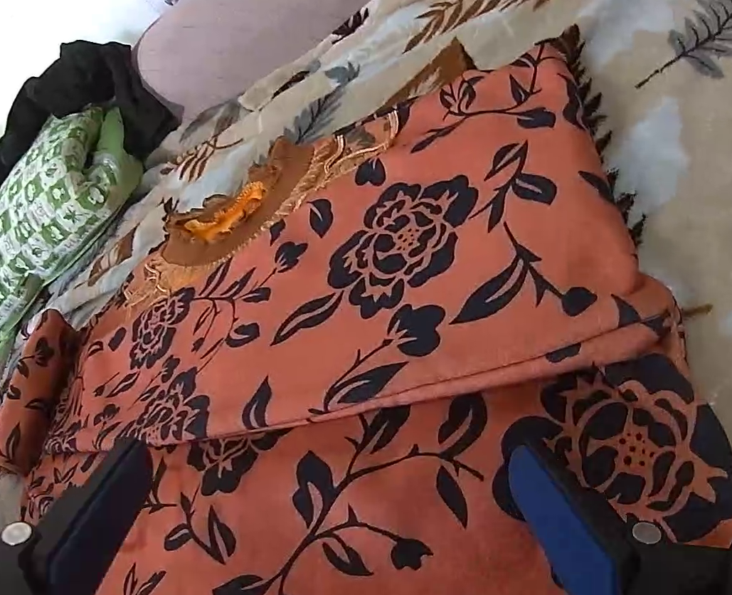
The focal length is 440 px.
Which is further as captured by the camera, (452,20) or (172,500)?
(452,20)

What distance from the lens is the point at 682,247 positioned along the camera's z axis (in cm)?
12.9

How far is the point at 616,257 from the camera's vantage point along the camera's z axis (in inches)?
4.81

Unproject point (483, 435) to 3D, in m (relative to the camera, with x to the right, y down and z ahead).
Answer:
(0.038, 0.044, 0.132)

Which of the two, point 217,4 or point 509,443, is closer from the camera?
point 509,443

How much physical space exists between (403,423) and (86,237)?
0.581 meters

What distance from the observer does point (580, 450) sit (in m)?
0.114

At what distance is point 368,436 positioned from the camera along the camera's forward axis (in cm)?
15.5

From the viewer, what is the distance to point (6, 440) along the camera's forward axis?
0.278 meters

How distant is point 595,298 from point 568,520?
6.9 centimetres

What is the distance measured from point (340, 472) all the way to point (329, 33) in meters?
0.494

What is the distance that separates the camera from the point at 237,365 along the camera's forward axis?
0.665ft

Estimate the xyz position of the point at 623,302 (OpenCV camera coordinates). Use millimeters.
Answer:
(77, 1, 115)

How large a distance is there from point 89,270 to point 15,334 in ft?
0.931

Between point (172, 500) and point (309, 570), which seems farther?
point (172, 500)

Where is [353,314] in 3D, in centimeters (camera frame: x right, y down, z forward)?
(-0.5, 0.7, 18.2)

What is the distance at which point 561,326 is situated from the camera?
0.124 meters

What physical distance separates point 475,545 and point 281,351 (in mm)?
118

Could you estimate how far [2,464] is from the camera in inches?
10.44

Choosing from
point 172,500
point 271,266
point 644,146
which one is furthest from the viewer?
point 271,266

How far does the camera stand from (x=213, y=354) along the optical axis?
0.221 m

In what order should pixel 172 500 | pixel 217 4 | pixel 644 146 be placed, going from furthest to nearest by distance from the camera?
pixel 217 4 → pixel 172 500 → pixel 644 146

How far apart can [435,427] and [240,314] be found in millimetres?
132
